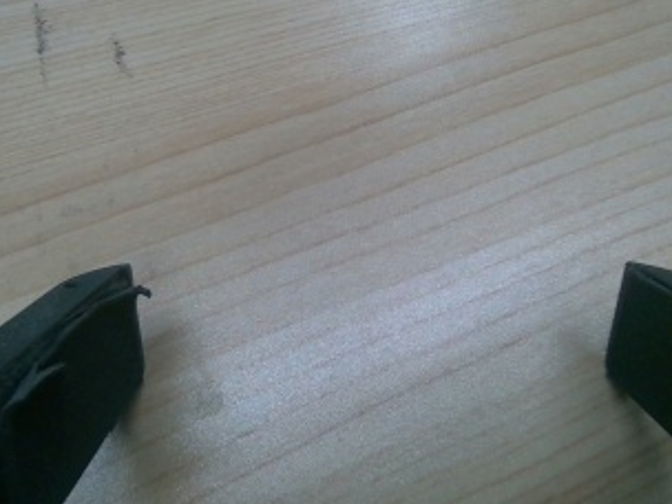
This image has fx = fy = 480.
the spot at pixel (370, 215) camera depth ... 11 cm
distance camera to the spot at pixel (354, 449) ... 9 cm
Distance (the spot at pixel (564, 379), the spot at pixel (655, 155)) ... 7 cm
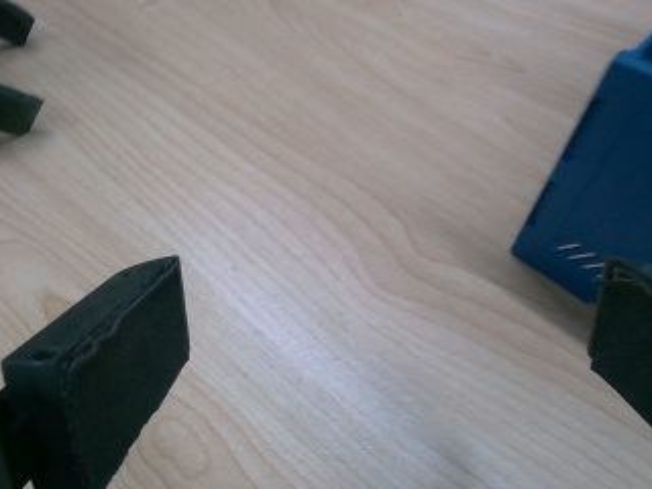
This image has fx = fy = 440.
the spot at pixel (520, 131) camera depth ... 24 cm
distance camera to the spot at pixel (435, 82) ... 27 cm
Distance (the spot at pixel (135, 373), the spot at pixel (520, 131)) ... 23 cm
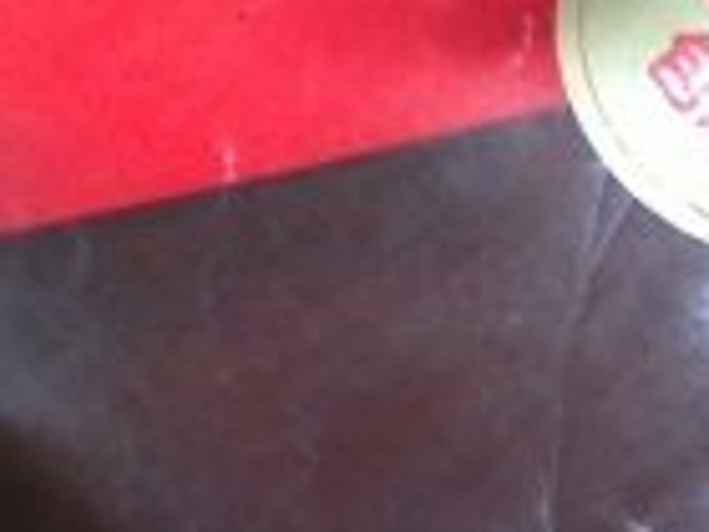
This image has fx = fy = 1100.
the spot at pixel (701, 255) camera depth ... 8 cm
distance camera to the spot at pixel (458, 306) ... 8 cm
Distance (the spot at pixel (341, 372), the spot at pixel (458, 306)) ... 1 cm
